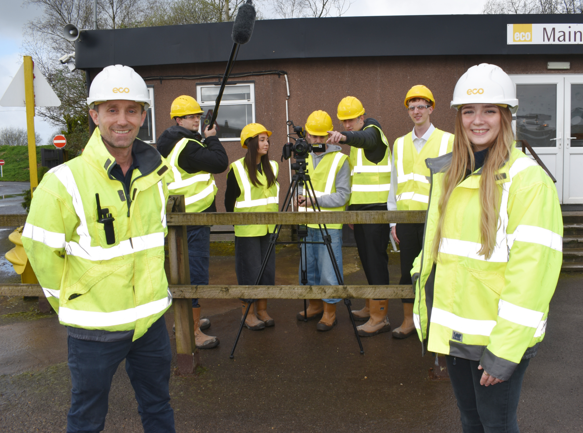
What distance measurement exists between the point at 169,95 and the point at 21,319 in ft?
18.2

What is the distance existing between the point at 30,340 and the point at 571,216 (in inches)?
309

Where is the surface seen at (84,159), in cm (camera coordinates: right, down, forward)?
(-94, -26, 203)

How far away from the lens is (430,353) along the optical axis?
3.73 meters

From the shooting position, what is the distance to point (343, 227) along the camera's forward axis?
8391 mm

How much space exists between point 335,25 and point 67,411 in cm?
743

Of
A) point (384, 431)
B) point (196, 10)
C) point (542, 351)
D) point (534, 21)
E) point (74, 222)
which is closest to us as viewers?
point (74, 222)

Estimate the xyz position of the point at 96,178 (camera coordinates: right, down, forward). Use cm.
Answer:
(-88, -17, 202)

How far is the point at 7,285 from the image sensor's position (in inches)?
137

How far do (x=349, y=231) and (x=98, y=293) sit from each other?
6.51m

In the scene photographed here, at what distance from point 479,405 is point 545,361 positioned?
7.58 feet

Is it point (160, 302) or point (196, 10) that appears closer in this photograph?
point (160, 302)

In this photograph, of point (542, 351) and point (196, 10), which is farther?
point (196, 10)

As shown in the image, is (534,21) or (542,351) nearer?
(542,351)

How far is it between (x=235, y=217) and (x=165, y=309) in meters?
1.28

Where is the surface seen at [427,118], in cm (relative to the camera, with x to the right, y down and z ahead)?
(121, -88, 400)

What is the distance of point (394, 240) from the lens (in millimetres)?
4316

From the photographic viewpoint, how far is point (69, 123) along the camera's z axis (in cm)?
2377

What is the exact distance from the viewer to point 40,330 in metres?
4.54

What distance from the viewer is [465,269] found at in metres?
1.78

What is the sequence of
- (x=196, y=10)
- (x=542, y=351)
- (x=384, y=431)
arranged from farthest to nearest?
(x=196, y=10)
(x=542, y=351)
(x=384, y=431)

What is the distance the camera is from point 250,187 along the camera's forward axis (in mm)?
4383

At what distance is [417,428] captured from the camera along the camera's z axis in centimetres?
276
